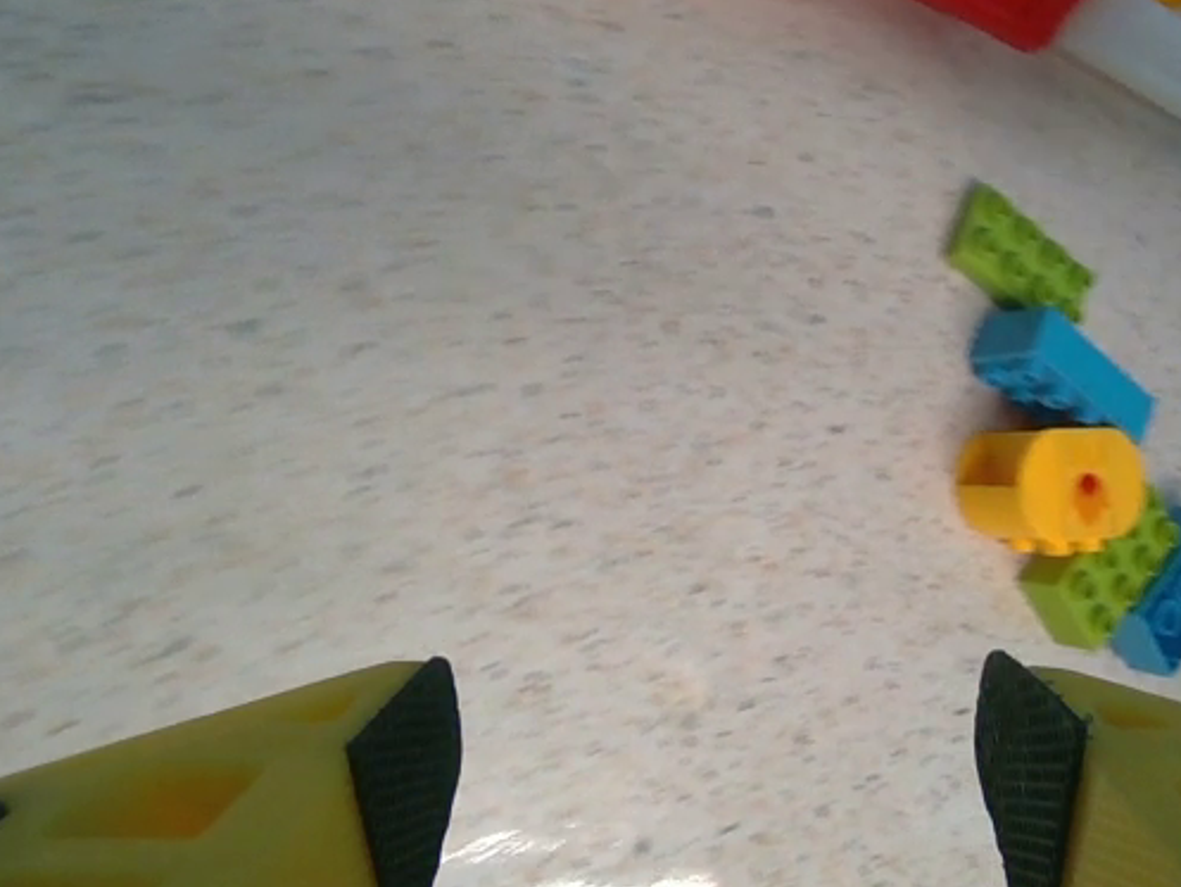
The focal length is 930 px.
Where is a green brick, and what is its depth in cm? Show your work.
Pixel: (1020, 250)
Opposite edges: (988, 295), (1045, 230)
Apparent size = sqrt((1045 - 988)^2 + (295 - 230)^2) = 86 px
Actual size: about 3.3 cm
Distance = focal length * actual size / apparent size = 930 * 3.3 / 86 = 35.7 cm
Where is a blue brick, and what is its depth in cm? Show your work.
Pixel: (1060, 372)
Opposite edges: (976, 337), (1151, 396)
Apparent size = sqrt((1151 - 976)^2 + (396 - 337)^2) = 185 px
Actual size: about 6.8 cm
Distance = focal length * actual size / apparent size = 930 * 6.8 / 185 = 34.2 cm
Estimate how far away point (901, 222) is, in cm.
32.5
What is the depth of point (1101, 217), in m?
0.379
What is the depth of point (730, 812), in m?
0.273
